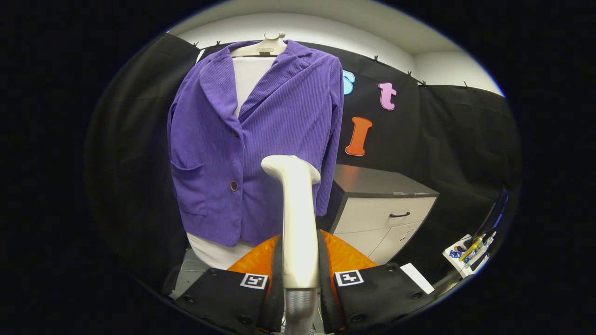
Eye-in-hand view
<question>i need the depth for the surface at (246, 107)
Round it.</question>
<answer>~27 cm</answer>
<question>In this picture, how far from the camera is the button at (233, 185)? Round it.</question>
<answer>~31 cm</answer>
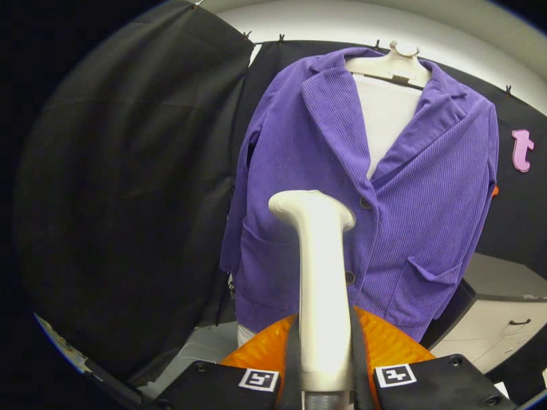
<question>i need the depth for the purple jacket at (410, 203)
Round it.</question>
<answer>~27 cm</answer>
<question>In this picture, how far from the camera is the pale mannequin torso at (386, 109)? Round it.</question>
<answer>~29 cm</answer>
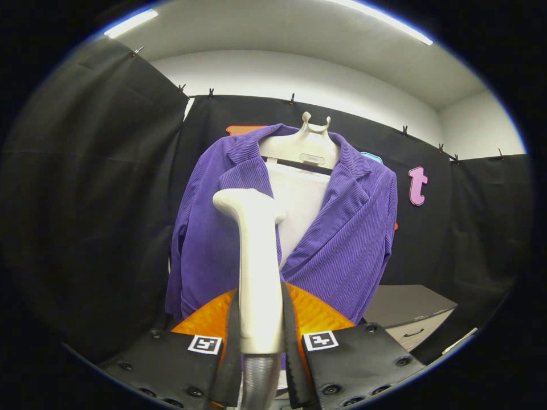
<question>i need the depth for the jacket at (212, 228)
Round it.</question>
<answer>~32 cm</answer>
<question>In this picture, how far from the camera is the white panel at (300, 199)? Round it.</question>
<answer>~33 cm</answer>
